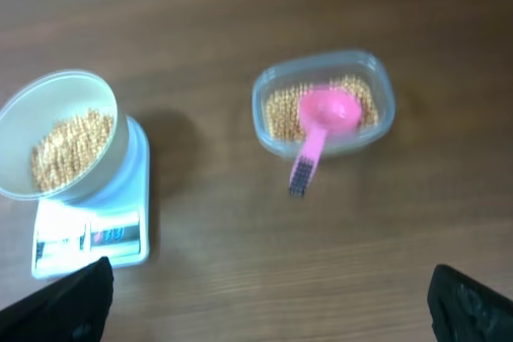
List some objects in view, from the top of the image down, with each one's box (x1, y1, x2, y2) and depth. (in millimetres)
- clear plastic container: [252, 51, 395, 158], 413 mm
- pink measuring spoon: [289, 87, 362, 197], 418 mm
- white kitchen scale: [31, 117, 150, 278], 414 mm

